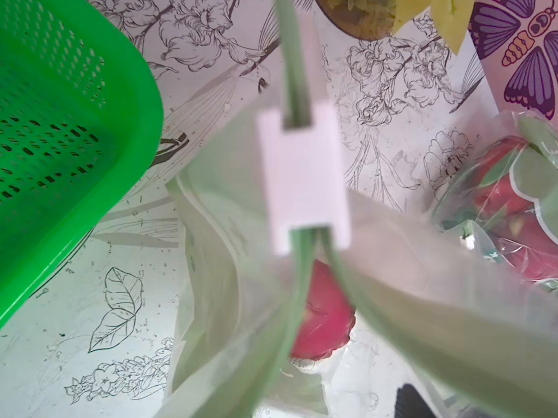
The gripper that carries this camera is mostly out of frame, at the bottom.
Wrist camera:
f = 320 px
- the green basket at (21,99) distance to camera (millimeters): 262
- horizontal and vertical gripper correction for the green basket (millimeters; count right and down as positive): -246, -51
